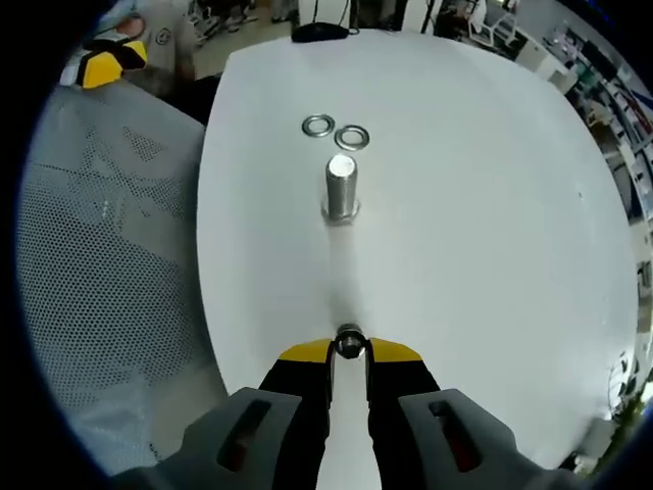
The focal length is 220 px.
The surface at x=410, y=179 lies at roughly 192 millimeters from the camera.
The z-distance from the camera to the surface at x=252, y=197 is 186 millimeters.
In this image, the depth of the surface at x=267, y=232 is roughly 178 millimeters.
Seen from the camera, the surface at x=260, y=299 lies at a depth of 163 millimeters.
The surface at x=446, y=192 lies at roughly 189 millimeters from the camera.
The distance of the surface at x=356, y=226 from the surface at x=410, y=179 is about 72 millimeters.
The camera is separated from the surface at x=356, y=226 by 179 millimeters.
